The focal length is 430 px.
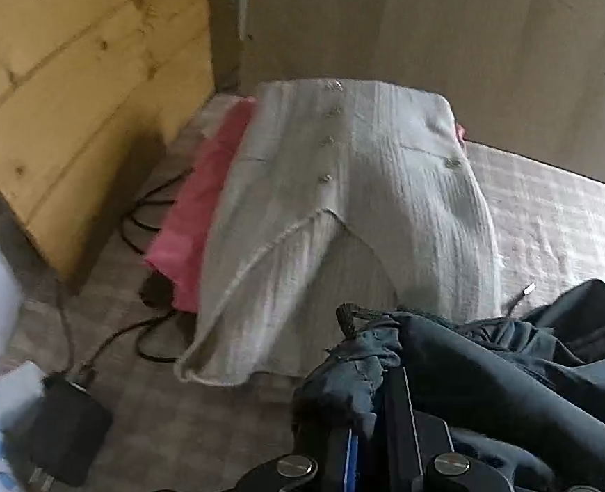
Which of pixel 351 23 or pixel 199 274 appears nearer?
pixel 199 274

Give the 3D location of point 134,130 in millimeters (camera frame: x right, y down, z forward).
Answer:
(-180, -120, 417)

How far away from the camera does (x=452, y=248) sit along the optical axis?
276 mm

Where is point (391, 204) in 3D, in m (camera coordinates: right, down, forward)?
(0.061, -0.028, 0.287)

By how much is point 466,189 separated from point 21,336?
0.398 meters

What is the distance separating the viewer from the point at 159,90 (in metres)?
0.444

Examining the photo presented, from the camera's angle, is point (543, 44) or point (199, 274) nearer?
point (199, 274)

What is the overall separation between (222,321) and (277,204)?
0.087 m

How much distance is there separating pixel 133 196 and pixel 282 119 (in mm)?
196

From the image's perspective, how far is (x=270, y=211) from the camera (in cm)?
29.2

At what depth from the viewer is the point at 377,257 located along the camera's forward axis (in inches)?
11.13

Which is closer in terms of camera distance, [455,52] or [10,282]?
[10,282]

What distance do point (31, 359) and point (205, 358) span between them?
0.598 feet

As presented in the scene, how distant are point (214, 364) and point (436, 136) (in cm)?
24.8

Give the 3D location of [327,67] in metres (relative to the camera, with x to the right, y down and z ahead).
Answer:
(0.026, -0.229, 0.519)

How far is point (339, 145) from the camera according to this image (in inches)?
12.16

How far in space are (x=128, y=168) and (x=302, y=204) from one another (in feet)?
0.753

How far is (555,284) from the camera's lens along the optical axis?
0.382 metres

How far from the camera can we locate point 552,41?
0.422 metres

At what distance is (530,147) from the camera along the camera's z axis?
525 millimetres

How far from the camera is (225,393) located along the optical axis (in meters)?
0.301
